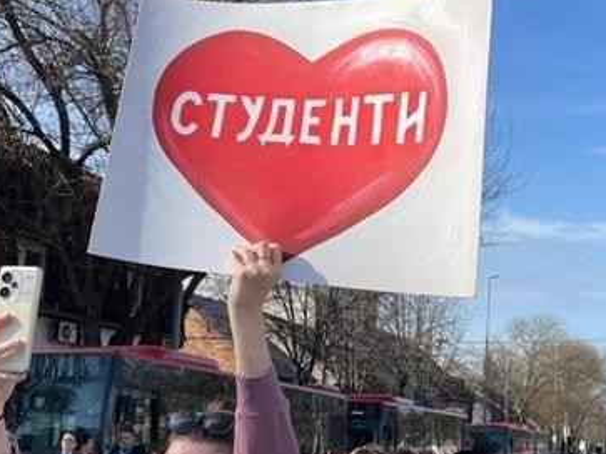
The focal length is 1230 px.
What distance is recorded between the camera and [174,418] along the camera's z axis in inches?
121

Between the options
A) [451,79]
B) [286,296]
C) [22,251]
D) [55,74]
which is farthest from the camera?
[286,296]

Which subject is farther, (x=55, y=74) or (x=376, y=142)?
(x=55, y=74)

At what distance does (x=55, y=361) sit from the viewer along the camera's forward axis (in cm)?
2018

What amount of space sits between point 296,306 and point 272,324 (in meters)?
6.83

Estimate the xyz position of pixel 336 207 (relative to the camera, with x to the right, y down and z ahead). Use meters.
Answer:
(0.09, -0.05, 3.37)

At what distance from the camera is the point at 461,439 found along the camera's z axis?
156 feet

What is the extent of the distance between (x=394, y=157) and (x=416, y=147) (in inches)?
2.6

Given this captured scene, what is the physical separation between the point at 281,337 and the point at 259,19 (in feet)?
136

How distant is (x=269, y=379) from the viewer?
2.52 meters

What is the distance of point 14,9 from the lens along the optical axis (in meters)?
23.5

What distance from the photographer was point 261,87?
3.59 meters

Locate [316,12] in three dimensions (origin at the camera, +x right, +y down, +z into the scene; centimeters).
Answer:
(4, -64, 365)

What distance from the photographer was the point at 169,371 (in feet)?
69.4

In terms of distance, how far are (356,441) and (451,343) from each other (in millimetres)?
20821

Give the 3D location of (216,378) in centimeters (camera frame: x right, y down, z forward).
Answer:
(-159, 278, 2277)

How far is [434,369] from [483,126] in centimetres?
5292

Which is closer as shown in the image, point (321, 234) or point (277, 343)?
point (321, 234)

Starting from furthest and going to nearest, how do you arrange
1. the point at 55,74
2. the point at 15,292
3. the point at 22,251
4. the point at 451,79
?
1. the point at 22,251
2. the point at 55,74
3. the point at 451,79
4. the point at 15,292

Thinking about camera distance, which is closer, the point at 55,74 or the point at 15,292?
the point at 15,292

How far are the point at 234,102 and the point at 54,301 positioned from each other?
29244mm

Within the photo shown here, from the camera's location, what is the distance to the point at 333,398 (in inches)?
1265

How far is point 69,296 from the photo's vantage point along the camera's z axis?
103 ft
